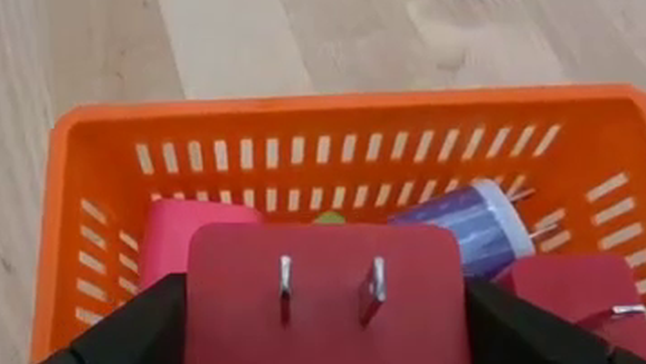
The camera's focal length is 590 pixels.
What distance is the point at (491, 82) from the camera at? A rough figure will do.
192 millimeters
Compute the depth of the point at (227, 89) in camera coordinates. A rough figure will do.
180 millimeters
how far away is the point at (257, 243) from the camera in this shot
A rough figure will do.
92 millimeters
Work out how far the point at (35, 145) is from the camera's viewpoint. A rough figure will do.
166 millimeters
Camera-to-point at (313, 325) range? A rough figure will do.
91 millimeters
depth from camera for the point at (415, 44)
A rough figure will do.
193 millimeters
